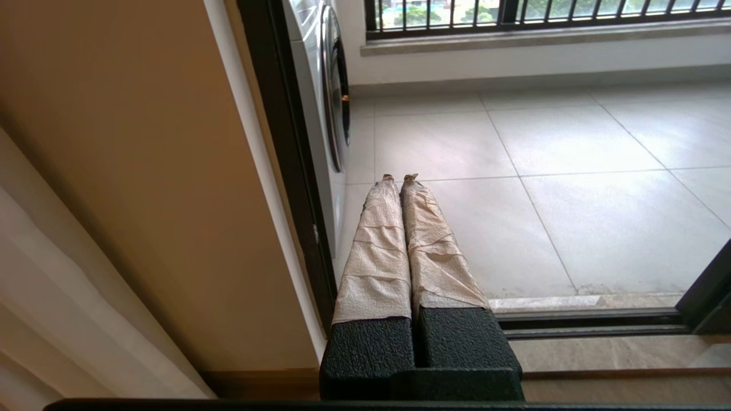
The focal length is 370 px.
ok so the point at column 97, row 145 and the point at column 104, row 264, which one is further away from the camera in this shot -> The point at column 104, row 264.
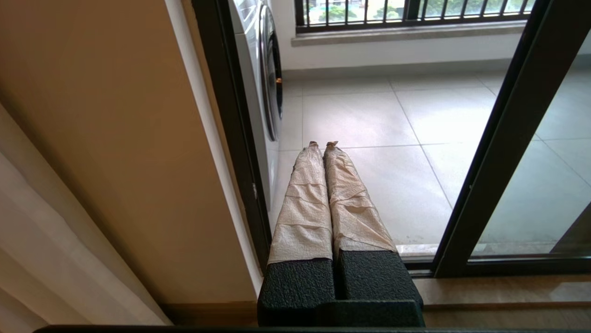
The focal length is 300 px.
ok so the point at column 382, row 142 and the point at column 98, row 271, which one is further away from the camera in this shot -> The point at column 382, row 142.
